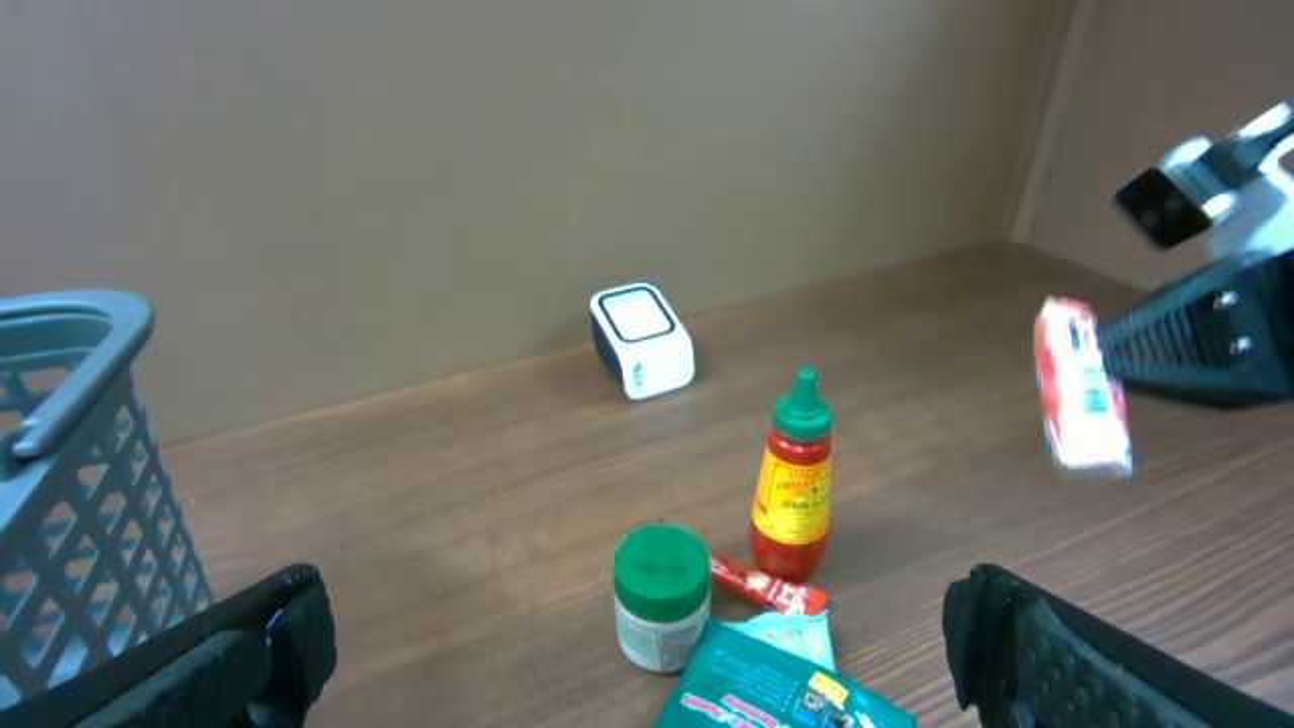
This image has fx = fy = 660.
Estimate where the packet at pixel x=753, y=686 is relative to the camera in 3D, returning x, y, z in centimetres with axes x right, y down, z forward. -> (6.3, 19.3, 39.4)
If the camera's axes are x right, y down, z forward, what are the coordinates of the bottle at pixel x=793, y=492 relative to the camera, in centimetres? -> (10.4, 9.0, 47.1)
